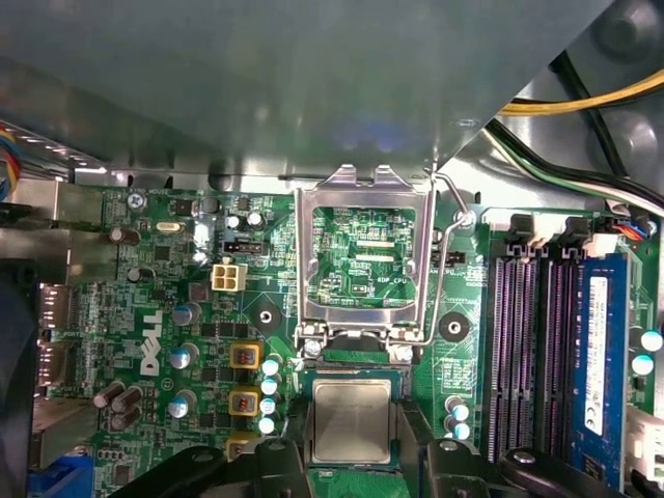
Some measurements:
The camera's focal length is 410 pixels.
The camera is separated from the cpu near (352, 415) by 6.2 inches.
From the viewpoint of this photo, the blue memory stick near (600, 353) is 5.5 inches away.
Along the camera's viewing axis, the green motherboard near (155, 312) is 6.6 inches out.
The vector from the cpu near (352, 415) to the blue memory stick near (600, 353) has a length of 3.6 inches.
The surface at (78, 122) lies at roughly 4.5 inches from the camera.
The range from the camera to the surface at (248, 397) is 6.2 inches.
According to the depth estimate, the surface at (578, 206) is 6.8 inches from the camera.
